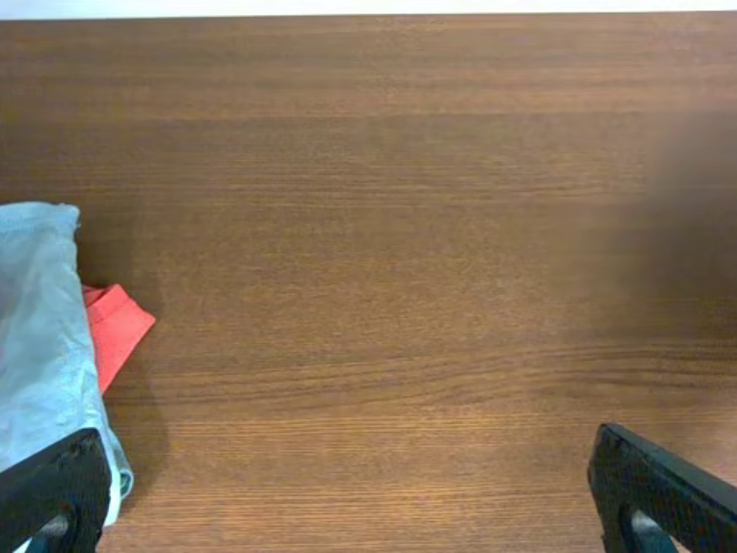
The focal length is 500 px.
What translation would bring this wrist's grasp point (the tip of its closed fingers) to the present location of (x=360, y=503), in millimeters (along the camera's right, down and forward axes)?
(-2, 116, 234)

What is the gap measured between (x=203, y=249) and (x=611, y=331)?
0.331 m

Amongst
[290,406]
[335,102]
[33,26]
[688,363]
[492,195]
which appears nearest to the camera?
[290,406]

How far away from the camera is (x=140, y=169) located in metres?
0.439

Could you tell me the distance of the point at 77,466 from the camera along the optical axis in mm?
83

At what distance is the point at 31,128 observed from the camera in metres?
0.455

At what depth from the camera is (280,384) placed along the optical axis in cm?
36.0

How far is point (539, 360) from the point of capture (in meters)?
0.378

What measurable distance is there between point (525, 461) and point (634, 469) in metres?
0.287

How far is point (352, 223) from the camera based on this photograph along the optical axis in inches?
16.68

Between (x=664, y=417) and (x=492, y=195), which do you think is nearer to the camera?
(x=664, y=417)

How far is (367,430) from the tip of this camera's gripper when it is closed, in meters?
0.265

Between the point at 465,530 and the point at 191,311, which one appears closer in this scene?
the point at 465,530

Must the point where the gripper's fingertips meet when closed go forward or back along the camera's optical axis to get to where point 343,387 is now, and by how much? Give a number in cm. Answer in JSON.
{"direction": "forward", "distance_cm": 26.7}

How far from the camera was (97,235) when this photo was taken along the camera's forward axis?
408 millimetres

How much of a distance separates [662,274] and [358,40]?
0.368 metres

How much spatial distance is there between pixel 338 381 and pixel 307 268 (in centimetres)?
9.6

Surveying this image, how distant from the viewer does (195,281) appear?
0.393 m

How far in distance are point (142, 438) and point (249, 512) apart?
9.1 centimetres

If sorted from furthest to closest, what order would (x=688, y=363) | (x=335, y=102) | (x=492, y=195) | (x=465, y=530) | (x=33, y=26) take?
(x=33, y=26)
(x=335, y=102)
(x=492, y=195)
(x=688, y=363)
(x=465, y=530)

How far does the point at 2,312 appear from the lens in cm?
31.4

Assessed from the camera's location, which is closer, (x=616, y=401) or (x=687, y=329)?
(x=616, y=401)

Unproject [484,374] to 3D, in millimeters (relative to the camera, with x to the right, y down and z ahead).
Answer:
(85, 72, 371)

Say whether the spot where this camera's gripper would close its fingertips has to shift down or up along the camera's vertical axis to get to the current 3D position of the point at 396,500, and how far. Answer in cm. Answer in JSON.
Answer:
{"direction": "down", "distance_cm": 11.4}

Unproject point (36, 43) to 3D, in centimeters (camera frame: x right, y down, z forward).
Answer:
(-34.6, -24.2, 50.3)

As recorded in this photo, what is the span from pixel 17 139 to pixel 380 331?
0.380 meters

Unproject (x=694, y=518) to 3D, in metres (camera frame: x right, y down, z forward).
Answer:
(0.045, 0.033, 0.069)
